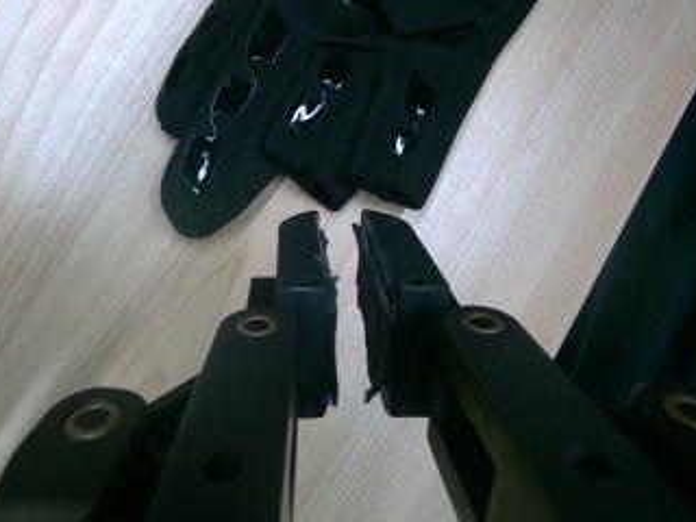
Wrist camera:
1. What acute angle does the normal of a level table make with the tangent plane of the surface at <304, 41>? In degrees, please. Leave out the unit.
81
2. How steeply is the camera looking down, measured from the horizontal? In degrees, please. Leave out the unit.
76
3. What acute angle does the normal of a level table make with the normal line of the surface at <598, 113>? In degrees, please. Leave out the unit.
0
